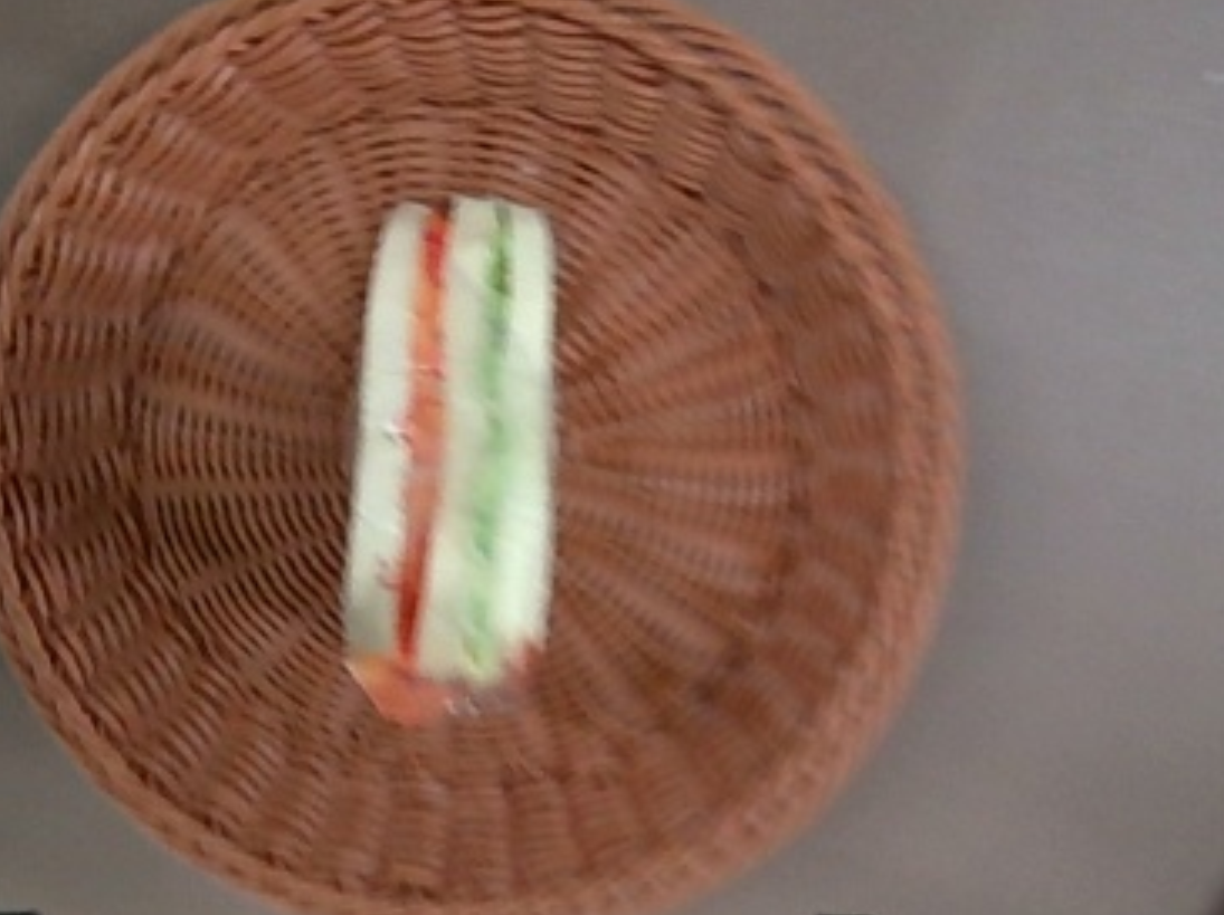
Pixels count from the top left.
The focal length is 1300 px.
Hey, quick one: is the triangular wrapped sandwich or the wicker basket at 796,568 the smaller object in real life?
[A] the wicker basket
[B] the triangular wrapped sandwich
B
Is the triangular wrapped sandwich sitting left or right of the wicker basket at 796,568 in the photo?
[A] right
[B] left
B
